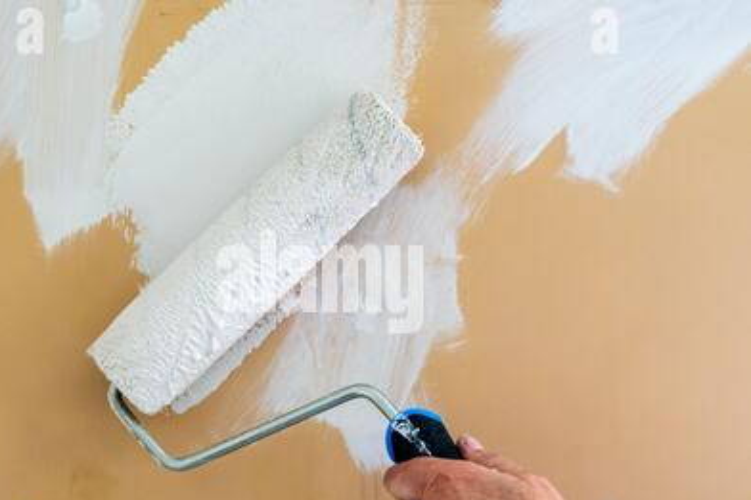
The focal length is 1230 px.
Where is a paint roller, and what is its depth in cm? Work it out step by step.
Location: (257, 290)
Endpoints: (142, 443), (395, 117)
Size in the image = √((395 - 142)² + (443 - 117)²) = 413 px
True size ≈ 23.8 cm
Distance = focal length × true size / size in the image = 1230 × 23.8 / 413 = 70.9 cm
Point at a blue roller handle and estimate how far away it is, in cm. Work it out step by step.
Location: (426, 435)
Endpoints: (386, 433), (453, 439)
Size in the image = √((453 - 386)² + (439 - 433)²) = 67 px
True size ≈ 3.7 cm
Distance = focal length × true size / size in the image = 1230 × 3.7 / 67 = 67.9 cm
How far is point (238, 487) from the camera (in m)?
0.763
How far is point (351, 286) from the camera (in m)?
0.760
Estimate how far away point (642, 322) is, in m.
0.760
